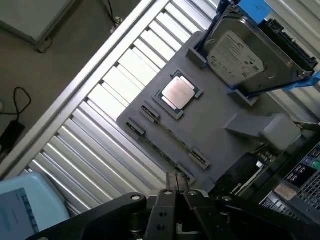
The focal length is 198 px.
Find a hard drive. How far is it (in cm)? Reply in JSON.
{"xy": [235, 52], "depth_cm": 22.7}
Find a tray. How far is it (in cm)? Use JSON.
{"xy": [225, 115], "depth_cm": 32.7}
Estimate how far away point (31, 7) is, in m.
0.980
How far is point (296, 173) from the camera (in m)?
0.307
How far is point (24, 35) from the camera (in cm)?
101.2
